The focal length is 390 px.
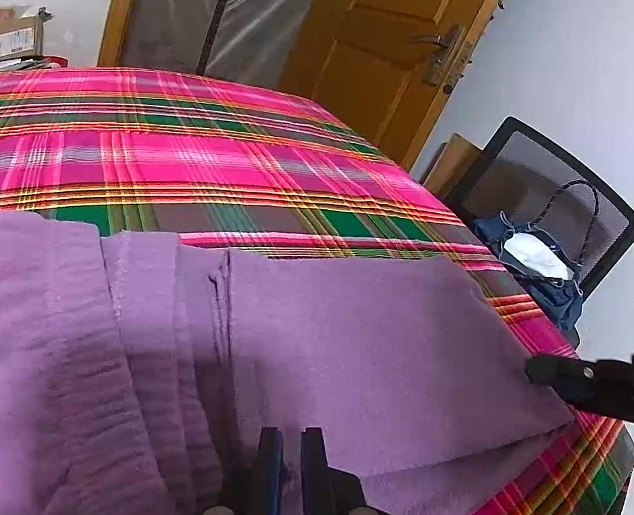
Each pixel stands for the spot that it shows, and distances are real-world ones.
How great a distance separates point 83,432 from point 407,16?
1225 mm

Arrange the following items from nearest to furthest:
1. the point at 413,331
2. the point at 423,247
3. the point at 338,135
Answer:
the point at 413,331 → the point at 423,247 → the point at 338,135

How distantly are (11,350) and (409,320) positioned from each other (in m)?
0.182

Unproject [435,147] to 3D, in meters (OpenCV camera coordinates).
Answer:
(0.392, -0.377, 1.233)

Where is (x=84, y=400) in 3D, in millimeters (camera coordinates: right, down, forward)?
(-71, 41, 98)

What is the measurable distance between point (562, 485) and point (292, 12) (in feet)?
6.229

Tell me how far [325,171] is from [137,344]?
1.025 ft

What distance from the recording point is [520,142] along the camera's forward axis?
2.806 ft

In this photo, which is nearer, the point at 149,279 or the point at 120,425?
the point at 120,425

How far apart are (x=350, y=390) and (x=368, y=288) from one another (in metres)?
0.067

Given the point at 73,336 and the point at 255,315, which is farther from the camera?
the point at 255,315

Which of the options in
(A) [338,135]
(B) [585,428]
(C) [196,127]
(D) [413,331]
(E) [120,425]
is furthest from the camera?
(A) [338,135]

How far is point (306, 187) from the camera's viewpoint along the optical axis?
35.1 centimetres

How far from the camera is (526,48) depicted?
93.0cm

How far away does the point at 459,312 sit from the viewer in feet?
0.734

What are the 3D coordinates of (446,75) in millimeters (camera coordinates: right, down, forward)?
(316, -459, 857)

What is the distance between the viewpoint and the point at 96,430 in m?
0.092

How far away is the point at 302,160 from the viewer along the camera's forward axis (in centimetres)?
40.6

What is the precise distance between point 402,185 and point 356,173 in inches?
2.65

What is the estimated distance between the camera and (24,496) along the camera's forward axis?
0.069 meters

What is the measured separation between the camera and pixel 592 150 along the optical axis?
79.3cm

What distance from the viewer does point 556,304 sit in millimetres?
641

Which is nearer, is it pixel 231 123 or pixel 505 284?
pixel 505 284
